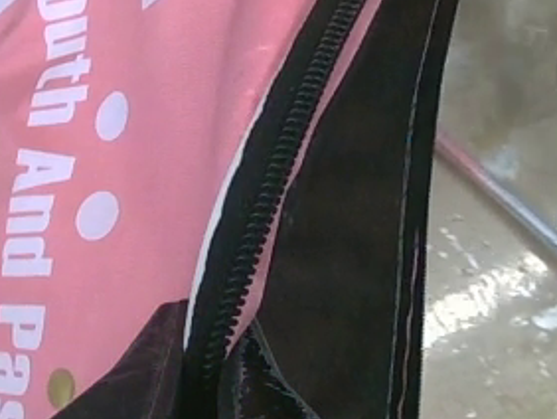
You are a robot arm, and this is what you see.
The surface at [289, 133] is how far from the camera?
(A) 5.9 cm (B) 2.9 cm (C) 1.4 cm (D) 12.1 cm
D
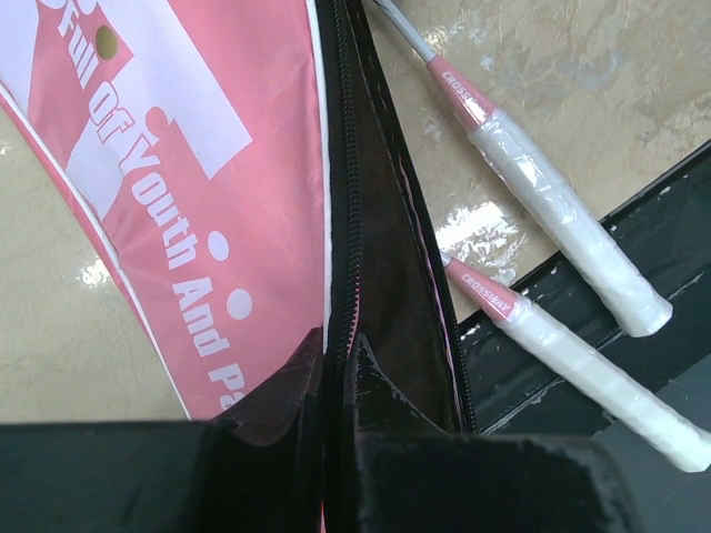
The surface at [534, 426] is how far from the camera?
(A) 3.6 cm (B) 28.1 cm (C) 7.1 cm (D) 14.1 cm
B
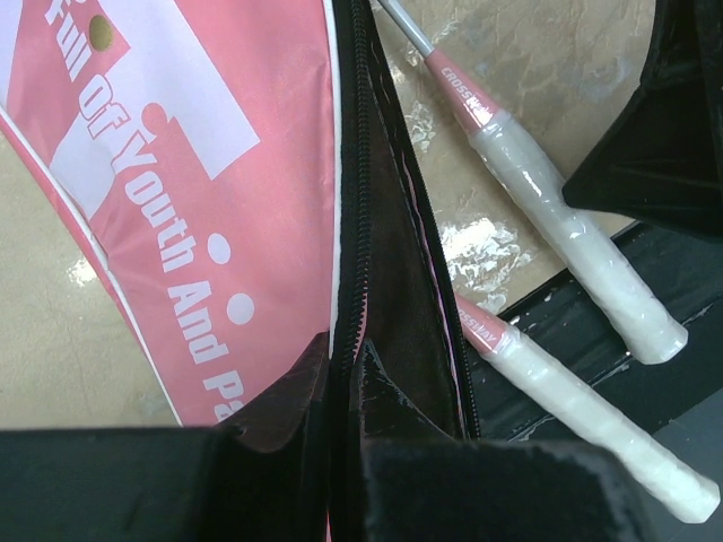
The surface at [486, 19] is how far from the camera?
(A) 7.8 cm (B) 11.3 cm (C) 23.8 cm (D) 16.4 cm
C
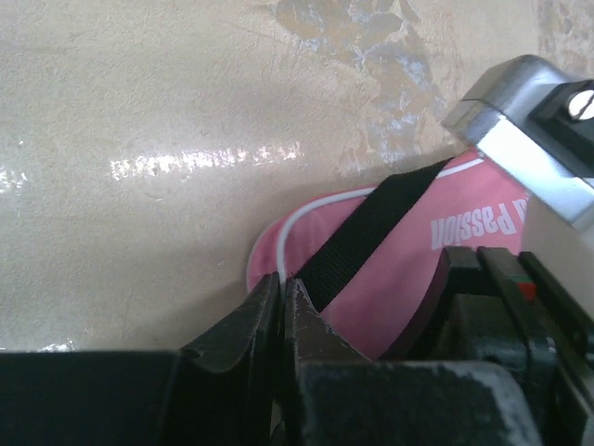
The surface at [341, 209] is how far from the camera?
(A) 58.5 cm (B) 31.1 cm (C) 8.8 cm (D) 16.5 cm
D
